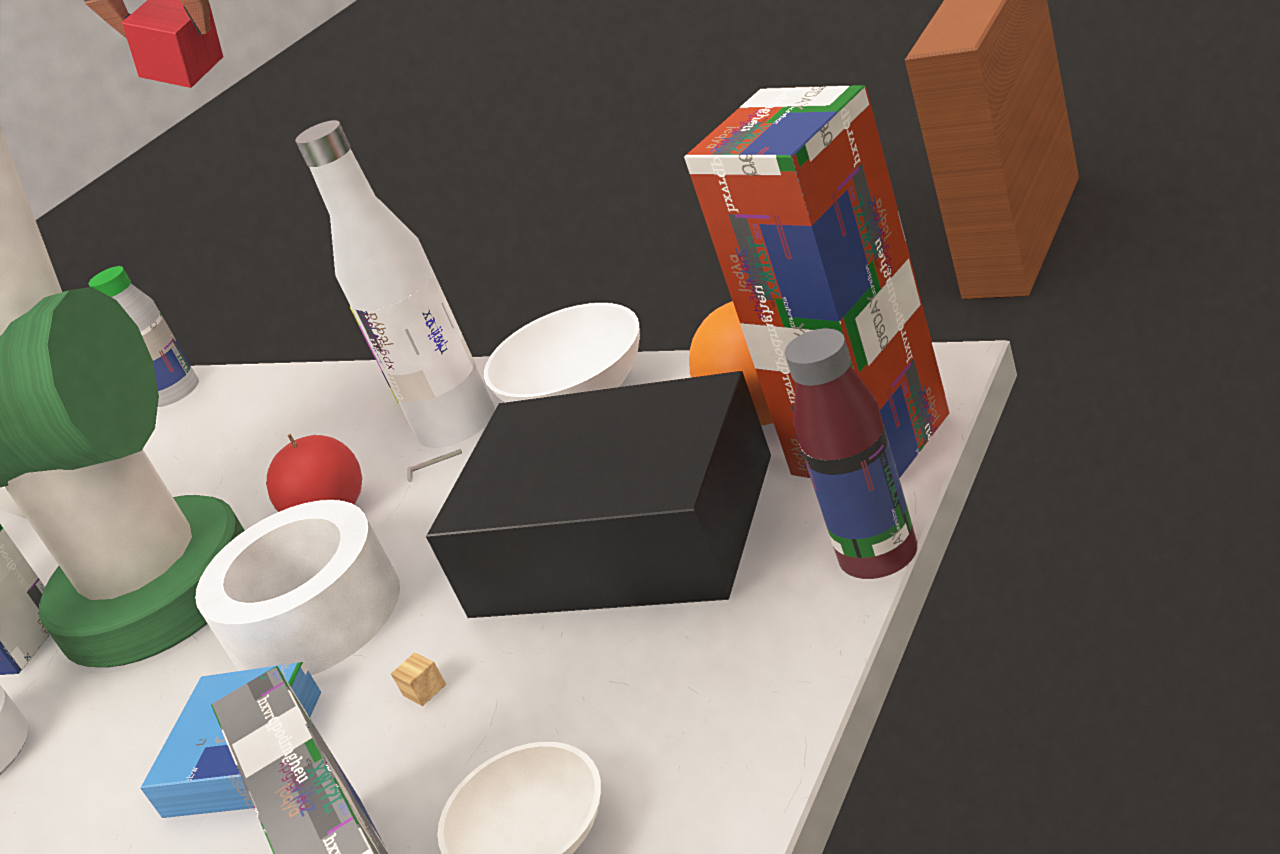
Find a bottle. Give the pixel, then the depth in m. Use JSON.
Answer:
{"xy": [397, 299], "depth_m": 0.967}

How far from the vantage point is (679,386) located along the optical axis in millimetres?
866

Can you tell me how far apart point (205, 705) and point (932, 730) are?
95.2 cm

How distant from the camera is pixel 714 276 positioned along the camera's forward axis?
8.518ft

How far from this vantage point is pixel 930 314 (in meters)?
2.26

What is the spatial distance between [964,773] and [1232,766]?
258mm

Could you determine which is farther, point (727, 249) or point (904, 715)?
point (904, 715)

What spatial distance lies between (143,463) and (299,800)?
1.241 ft

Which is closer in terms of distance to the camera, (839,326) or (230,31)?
(839,326)

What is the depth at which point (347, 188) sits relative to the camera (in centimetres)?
94.0

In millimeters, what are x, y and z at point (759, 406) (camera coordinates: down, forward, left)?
(-12, 885, -72)

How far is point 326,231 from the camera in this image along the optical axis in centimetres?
340.0

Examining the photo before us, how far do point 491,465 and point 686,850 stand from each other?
0.925 feet

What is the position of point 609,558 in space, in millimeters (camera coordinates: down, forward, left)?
(71, 798, 17)

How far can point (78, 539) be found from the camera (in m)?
0.91

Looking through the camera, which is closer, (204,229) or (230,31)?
(204,229)

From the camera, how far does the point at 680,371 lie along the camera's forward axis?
3.312ft

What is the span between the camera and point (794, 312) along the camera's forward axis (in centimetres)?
78.2
